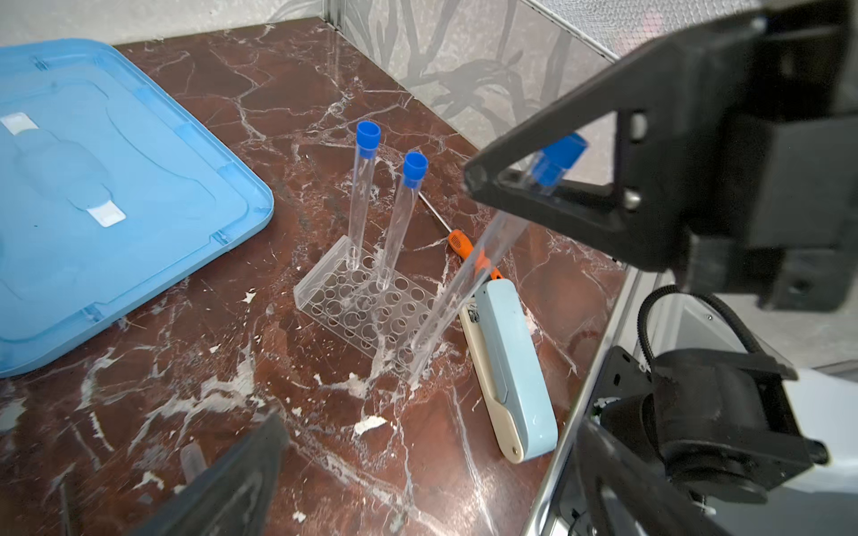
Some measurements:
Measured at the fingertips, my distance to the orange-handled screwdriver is 29.1 cm.
